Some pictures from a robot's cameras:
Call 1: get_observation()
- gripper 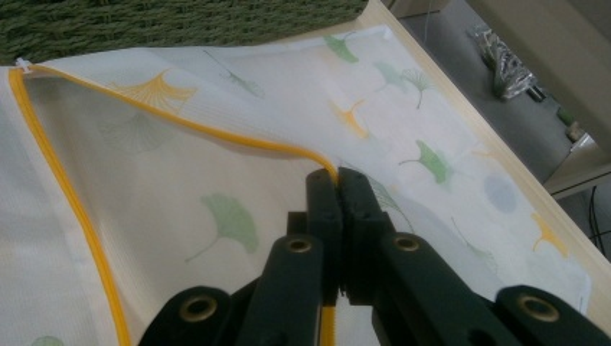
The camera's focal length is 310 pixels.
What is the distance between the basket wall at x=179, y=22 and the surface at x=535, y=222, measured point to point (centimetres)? approximately 43.1 centimetres
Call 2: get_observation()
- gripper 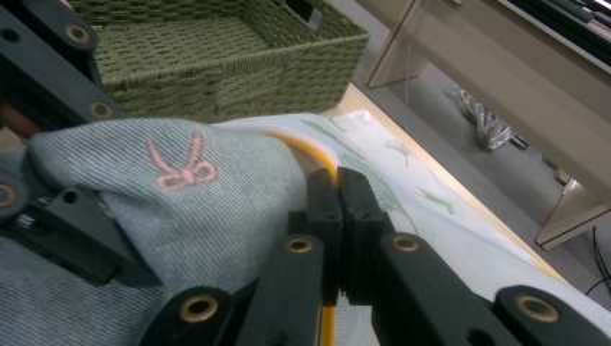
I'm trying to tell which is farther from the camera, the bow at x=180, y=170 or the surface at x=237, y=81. the surface at x=237, y=81
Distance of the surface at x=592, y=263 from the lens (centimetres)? approximately 151.8 centimetres
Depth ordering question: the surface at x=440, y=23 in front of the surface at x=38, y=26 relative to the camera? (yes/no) no
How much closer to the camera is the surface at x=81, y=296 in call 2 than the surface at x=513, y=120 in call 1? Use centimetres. 169.3 centimetres
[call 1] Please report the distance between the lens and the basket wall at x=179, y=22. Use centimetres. approximately 25.0 centimetres
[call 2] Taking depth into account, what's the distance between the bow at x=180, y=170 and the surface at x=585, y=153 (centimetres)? approximately 168.0 centimetres
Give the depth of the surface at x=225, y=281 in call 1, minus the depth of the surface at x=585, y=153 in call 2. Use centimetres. -105.9 centimetres
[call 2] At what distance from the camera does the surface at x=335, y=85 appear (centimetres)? approximately 44.3 centimetres
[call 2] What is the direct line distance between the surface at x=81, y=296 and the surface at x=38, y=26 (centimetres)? approximately 7.5 centimetres
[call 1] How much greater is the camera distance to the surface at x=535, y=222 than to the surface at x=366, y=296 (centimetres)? approximately 28.9 centimetres
